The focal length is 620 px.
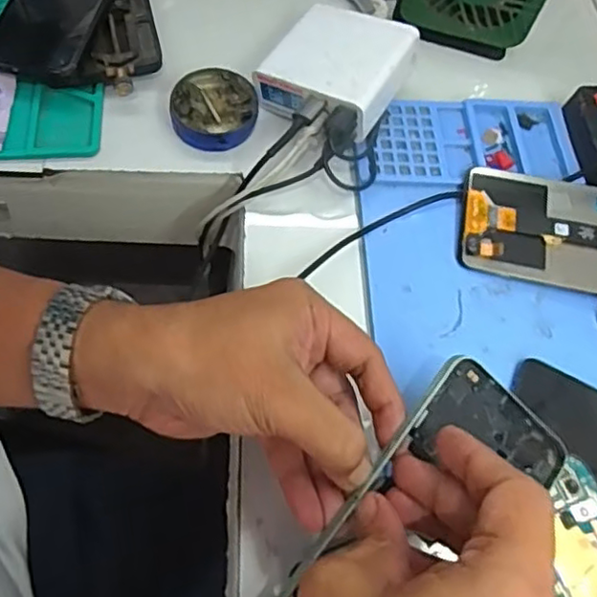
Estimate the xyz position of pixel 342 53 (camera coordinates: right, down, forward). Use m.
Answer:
(0.030, -0.171, 0.404)

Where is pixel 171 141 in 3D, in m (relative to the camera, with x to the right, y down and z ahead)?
(-0.090, -0.113, 0.414)

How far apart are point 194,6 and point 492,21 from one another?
0.23m

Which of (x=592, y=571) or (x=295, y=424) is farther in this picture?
(x=592, y=571)

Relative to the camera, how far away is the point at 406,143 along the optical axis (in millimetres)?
429

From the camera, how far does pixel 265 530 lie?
0.35 m

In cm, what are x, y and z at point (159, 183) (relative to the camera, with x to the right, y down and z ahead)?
(-9.8, -8.4, 41.8)

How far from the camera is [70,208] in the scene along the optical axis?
450 mm

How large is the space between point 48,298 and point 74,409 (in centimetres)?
5.5

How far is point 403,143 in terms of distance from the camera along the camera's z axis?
0.43 metres

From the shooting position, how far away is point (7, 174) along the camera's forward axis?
15.73 inches

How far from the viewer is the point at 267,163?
389 millimetres

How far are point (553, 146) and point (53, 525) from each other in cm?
44.5

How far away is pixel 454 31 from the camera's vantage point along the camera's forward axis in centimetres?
46.4

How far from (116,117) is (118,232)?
110 mm

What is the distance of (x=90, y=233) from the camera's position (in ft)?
1.64

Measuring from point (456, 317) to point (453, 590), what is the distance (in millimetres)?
197

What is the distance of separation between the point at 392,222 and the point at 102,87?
8.89 inches

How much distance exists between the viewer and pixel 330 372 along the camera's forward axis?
336 millimetres
